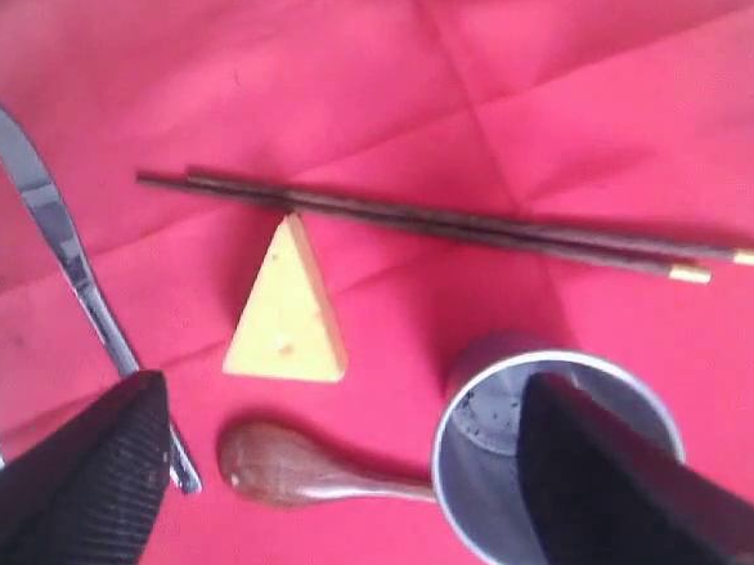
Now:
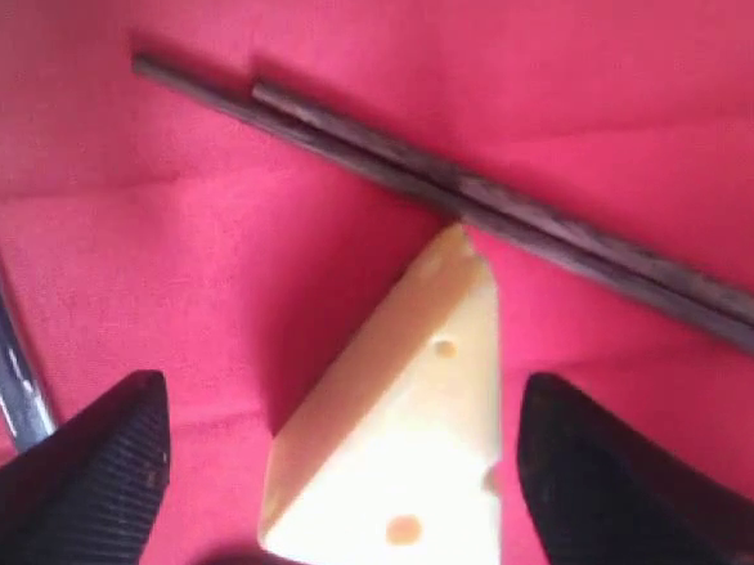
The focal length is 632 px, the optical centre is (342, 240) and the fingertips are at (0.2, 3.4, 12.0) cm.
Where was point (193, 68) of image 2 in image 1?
[161, 176]
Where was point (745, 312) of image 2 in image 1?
[449, 220]
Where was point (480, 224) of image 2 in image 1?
[304, 211]
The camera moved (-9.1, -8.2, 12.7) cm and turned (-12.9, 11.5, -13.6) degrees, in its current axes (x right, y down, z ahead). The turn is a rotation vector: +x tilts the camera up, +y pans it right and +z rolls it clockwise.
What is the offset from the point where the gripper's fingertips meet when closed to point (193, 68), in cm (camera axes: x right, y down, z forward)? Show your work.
Match in image 1: (161, 176)
Lens distortion: small
With the camera's turn undone = (161, 176) rotated by (12.9, -11.5, 13.6) degrees = (40, -49)
Shift in x = 40 − 193 = -153 px
Pixels from centre = 40 − 342 = -302 px
Depth = (focal length × move right − pixels from centre × move ahead) / shift = (632 × (-9.1) − (-302) × 12.7) / (-153) = (-5751.2 − (-3835.4)) / (-153) = -1915.8 / (-153) = 12.5 cm
Right of the camera = (x − centre x) × depth / focal length = (193 − 342) × 12.5 / 632 = -2.9 cm
Down from the camera = (y − centre y) × depth / focal length = (68 − 240) × 12.5 / 632 = -3.4 cm
Offset = (right, down, depth) − fingertips = (-2.9, -3.4, 12.5) − (0.2, 3.4, 12.0) = (-3.1, -6.8, 0.5) cm
Between the fingers? no
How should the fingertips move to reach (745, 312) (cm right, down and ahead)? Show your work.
Match in image 1: (449, 220)
Lens distortion: small
With the camera's turn undone = (449, 220) rotated by (12.9, -11.5, 13.6) degrees = (342, 88)
Shift in x = 342 − 745 = -403 px
Pixels from centre = 342 − 342 = 0 px
Depth = (focal length × move right − pixels from centre × move ahead) / shift = (632 × (-9.1) − 0 × 12.7) / (-403) = (-5751.2 − 0) / (-403) = -5751.2 / (-403) = 14.3 cm
Right of the camera = (x − centre x) × depth / focal length = (745 − 342) × 14.3 / 632 = 9.1 cm
Down from the camera = (y − centre y) × depth / focal length = (312 − 240) × 14.3 / 632 = 1.6 cm
Offset = (right, down, depth) − fingertips = (9.1, 1.6, 14.3) − (0.2, 3.4, 12.0) = (8.9, -1.8, 2.3) cm
Between the fingers? no
